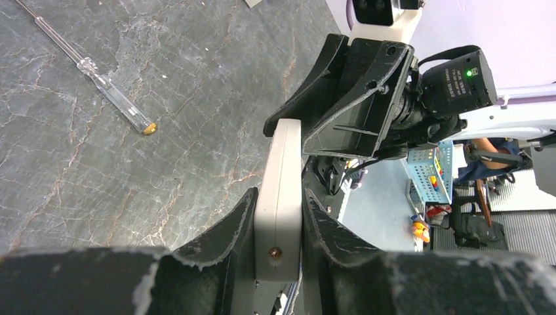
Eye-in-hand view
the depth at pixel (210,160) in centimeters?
The camera sees pixel (210,160) at a depth of 30.5 cm.
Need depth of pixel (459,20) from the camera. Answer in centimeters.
The camera's distance to pixel (459,20) comes out to 57.7 cm.
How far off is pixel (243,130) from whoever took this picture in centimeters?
Pixel (243,130) sits 35.1 cm from the camera.
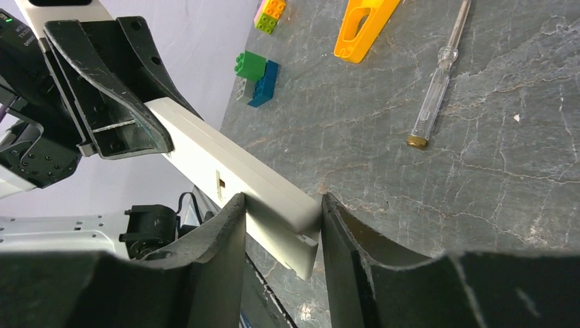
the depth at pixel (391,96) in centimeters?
The camera sees pixel (391,96) at a depth of 25.7 cm.
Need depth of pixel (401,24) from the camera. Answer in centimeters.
The camera's distance to pixel (401,24) comes out to 26.7 cm.
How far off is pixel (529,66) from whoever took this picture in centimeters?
Pixel (529,66) sits 16.8 cm from the camera.
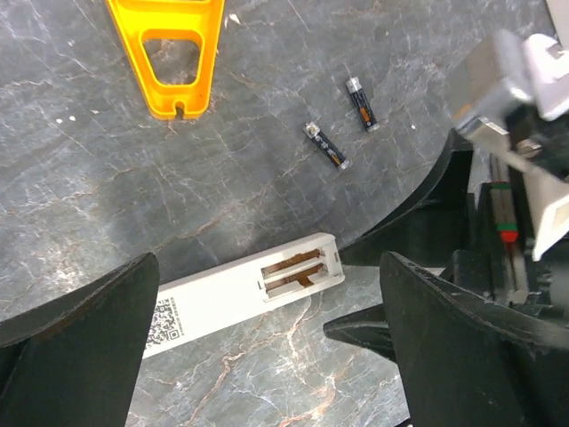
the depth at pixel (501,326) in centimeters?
The camera sees pixel (501,326) at a depth of 7.9 cm.
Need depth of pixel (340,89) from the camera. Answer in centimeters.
The camera's distance to pixel (340,89) comes out to 28.9 cm.
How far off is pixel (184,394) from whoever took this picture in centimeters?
Pixel (184,394) sits 25.0 cm from the camera.
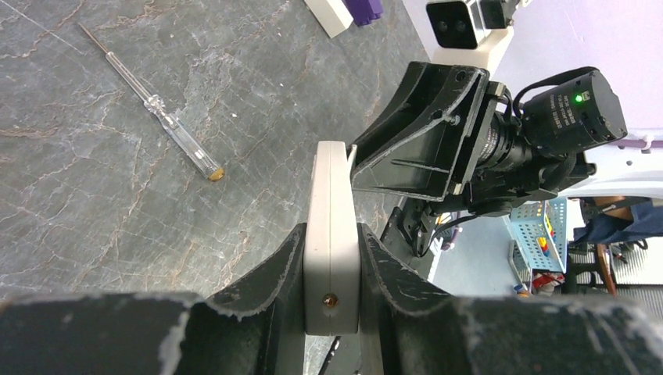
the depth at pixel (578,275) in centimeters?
The camera sees pixel (578,275) at a depth of 337.1 cm.
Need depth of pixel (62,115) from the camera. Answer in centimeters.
The camera's distance to pixel (62,115) comes out to 20.2 cm.
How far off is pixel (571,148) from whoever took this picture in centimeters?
Pixel (571,148) sits 27.5 cm from the camera.
